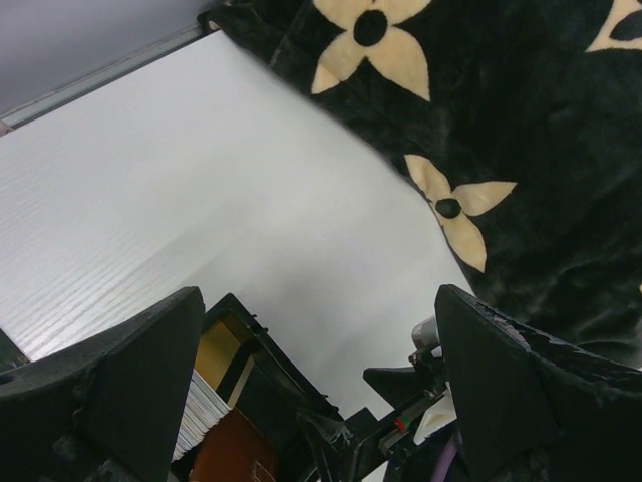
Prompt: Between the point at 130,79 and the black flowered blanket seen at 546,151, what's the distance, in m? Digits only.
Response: 0.404

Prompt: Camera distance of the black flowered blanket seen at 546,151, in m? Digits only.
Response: 0.405

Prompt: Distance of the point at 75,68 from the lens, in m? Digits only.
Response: 0.413

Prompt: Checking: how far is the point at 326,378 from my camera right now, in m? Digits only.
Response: 0.433

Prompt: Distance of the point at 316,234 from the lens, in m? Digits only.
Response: 0.462

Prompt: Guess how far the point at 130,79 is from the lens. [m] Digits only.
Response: 0.420

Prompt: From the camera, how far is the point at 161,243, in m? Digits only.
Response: 0.399

